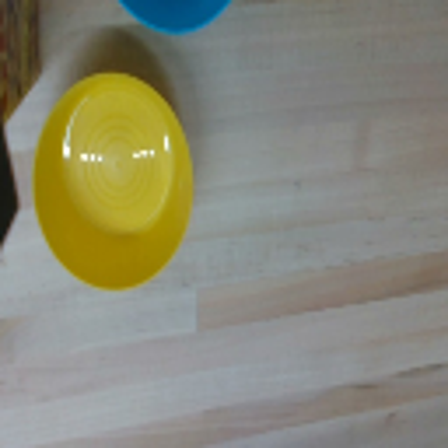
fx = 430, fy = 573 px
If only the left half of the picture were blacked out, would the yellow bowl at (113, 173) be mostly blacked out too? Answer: yes
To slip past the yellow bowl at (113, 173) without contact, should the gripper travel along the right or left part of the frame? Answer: right
